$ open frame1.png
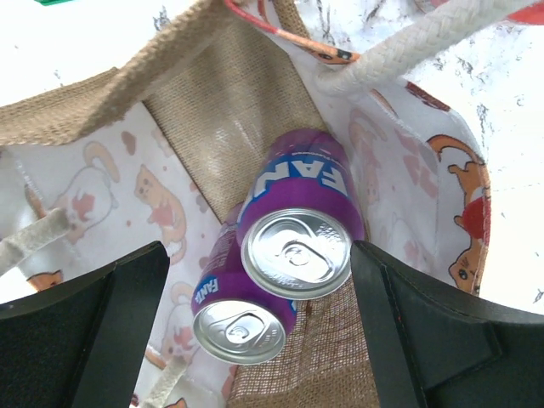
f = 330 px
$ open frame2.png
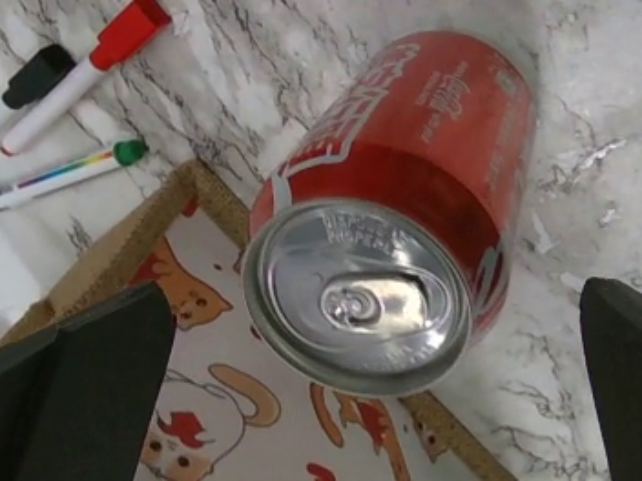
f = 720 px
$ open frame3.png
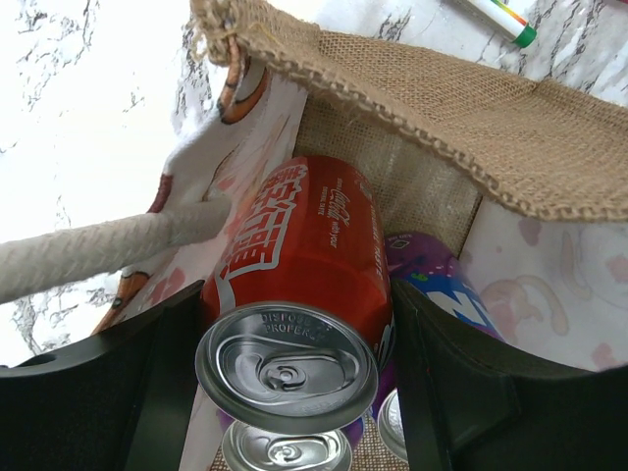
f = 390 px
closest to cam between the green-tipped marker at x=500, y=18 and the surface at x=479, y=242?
The green-tipped marker at x=500, y=18.
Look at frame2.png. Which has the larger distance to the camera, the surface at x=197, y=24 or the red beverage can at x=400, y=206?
The surface at x=197, y=24.
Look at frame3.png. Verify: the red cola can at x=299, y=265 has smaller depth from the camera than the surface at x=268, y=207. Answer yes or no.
Yes.
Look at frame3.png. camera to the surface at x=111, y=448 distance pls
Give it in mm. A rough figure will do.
73 mm.
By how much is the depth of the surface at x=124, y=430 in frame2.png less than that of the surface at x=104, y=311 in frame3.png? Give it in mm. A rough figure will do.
145 mm.
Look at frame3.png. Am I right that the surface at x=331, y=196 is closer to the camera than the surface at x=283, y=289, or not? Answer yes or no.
No.
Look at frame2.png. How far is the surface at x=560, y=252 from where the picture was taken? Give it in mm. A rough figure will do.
266 mm.
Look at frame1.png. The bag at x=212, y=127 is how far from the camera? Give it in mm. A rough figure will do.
253 mm.
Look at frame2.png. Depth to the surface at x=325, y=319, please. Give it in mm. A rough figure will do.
166 mm.
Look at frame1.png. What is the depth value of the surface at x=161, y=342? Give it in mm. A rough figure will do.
199 mm.
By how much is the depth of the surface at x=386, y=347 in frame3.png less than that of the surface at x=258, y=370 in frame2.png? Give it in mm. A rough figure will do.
144 mm.
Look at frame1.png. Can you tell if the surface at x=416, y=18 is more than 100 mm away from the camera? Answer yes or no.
Yes.
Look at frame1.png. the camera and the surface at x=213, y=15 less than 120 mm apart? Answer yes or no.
Yes.
